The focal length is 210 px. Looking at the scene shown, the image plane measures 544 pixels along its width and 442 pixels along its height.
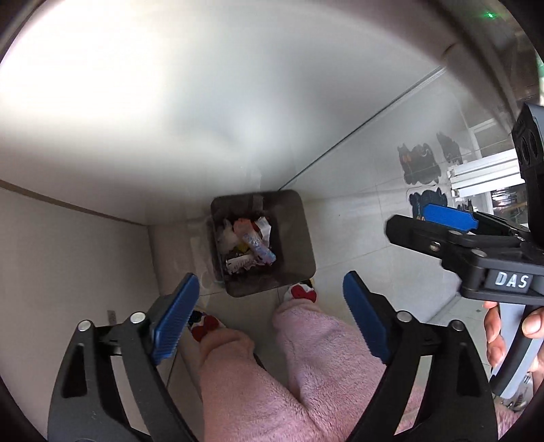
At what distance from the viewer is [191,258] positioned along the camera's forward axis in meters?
0.671

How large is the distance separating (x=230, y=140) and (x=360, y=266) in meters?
0.875

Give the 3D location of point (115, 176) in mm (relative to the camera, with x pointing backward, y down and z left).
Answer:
(-182, -47, 173)

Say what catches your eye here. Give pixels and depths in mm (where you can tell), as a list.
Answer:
- white cabinet wall [67, 258]
- dark square trash bin [296, 238]: 499 mm

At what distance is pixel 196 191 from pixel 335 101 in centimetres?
27.1

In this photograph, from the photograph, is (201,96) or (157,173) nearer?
(201,96)

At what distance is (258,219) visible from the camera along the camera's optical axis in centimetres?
54.3

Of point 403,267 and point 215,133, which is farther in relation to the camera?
point 403,267

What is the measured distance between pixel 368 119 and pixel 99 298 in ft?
1.494

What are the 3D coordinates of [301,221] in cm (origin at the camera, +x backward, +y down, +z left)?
(-47.2, 0.5, -6.6)

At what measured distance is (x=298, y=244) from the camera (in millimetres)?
493

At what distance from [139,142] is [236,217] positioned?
16.06 inches

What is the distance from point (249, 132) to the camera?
171mm

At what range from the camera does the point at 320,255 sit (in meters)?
0.825

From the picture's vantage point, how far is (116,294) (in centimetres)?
31.4

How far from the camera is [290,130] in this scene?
0.182m

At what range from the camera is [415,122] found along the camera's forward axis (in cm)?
17.6

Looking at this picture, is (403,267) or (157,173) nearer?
(157,173)
